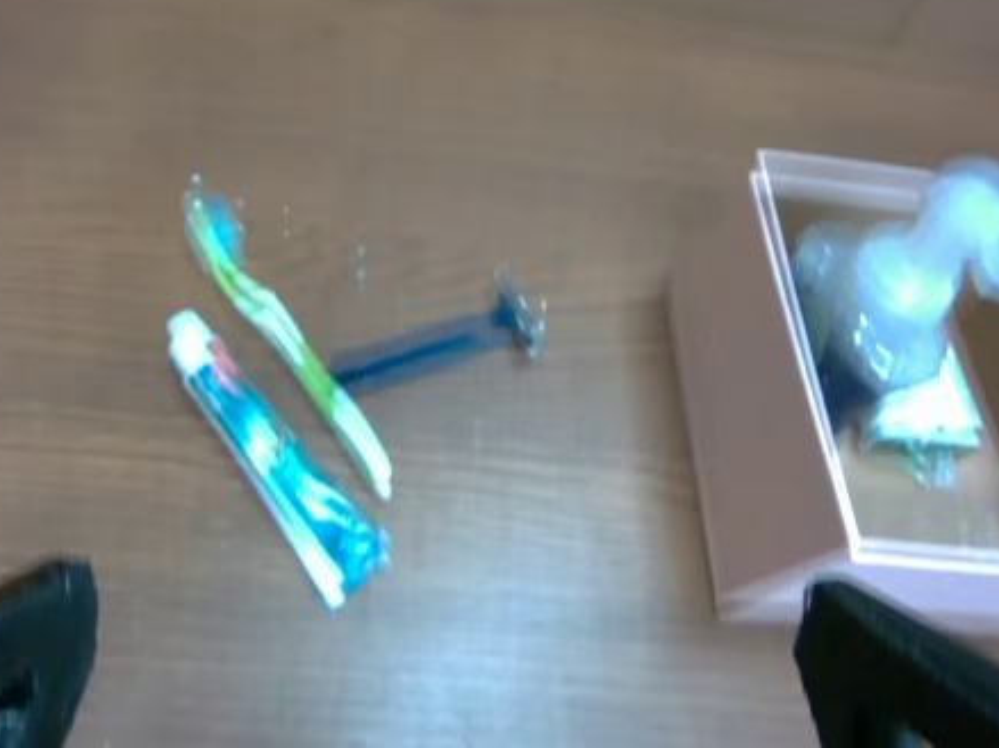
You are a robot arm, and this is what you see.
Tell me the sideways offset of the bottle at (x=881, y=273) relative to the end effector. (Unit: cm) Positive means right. 16.9
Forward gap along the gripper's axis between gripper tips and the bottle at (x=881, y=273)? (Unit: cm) 19.5
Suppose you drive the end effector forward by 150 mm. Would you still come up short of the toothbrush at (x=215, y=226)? yes
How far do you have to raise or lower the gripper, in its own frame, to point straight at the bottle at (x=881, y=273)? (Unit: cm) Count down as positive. 2.9
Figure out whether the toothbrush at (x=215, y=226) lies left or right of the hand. left
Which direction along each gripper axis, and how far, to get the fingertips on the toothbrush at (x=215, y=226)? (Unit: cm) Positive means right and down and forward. (-12.5, 4.9, 31.8)
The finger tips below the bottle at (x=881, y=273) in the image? yes
